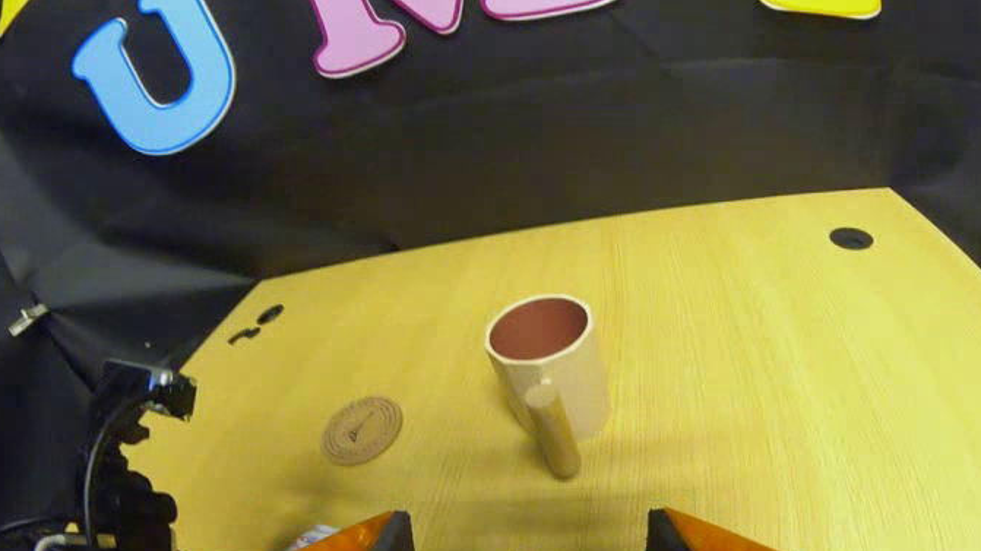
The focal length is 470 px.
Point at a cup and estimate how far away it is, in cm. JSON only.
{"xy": [541, 333], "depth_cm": 36.1}
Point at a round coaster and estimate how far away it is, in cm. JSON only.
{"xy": [366, 424], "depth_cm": 42.5}
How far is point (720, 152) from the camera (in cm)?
51.6
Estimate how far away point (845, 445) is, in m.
0.26
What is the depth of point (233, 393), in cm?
53.8
